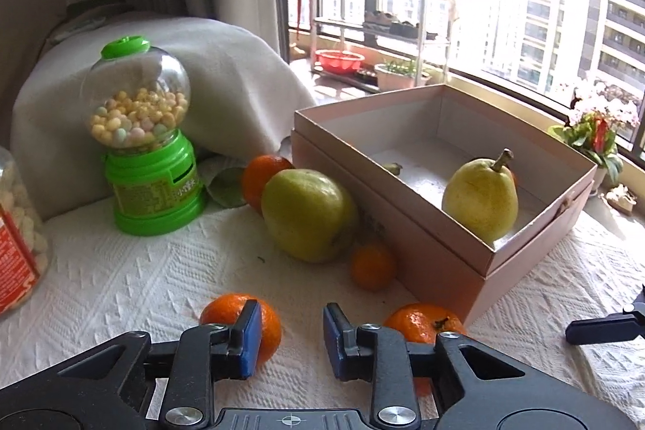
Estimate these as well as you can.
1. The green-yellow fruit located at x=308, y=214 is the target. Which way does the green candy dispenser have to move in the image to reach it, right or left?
right
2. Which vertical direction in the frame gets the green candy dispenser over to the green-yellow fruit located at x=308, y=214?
down
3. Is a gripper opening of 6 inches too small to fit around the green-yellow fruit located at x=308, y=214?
no
